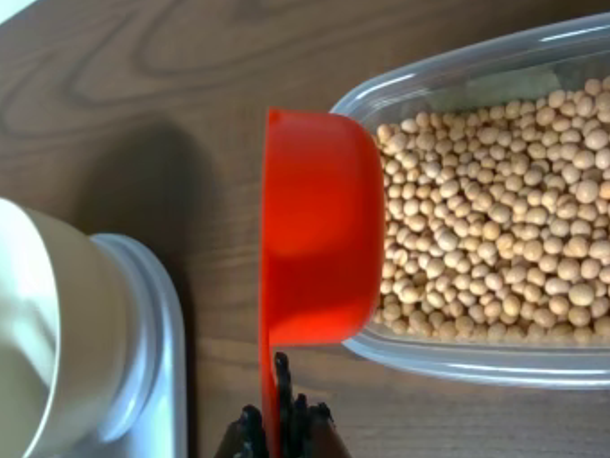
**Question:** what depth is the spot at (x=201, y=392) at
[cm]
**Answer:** 36.4cm

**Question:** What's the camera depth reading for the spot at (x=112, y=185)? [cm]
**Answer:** 43.7cm

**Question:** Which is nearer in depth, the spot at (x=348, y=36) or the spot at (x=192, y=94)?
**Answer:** the spot at (x=348, y=36)

